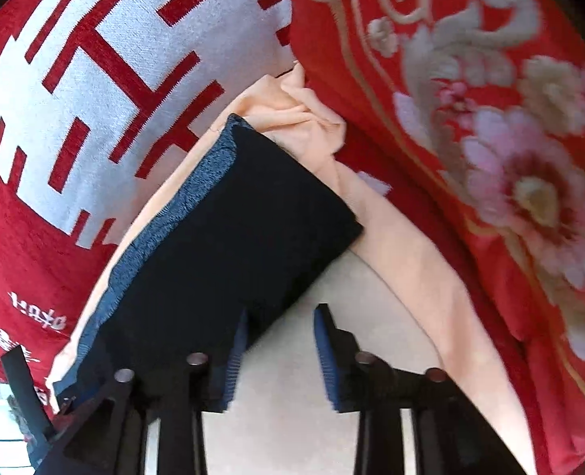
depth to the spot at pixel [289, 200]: 5.8 in
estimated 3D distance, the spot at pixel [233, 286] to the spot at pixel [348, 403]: 4.0 in
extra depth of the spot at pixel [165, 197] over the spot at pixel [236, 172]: 2.6 in
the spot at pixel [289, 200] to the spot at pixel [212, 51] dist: 5.6 in
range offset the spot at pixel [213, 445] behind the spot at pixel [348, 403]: 3.1 in
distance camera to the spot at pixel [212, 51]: 5.8 in
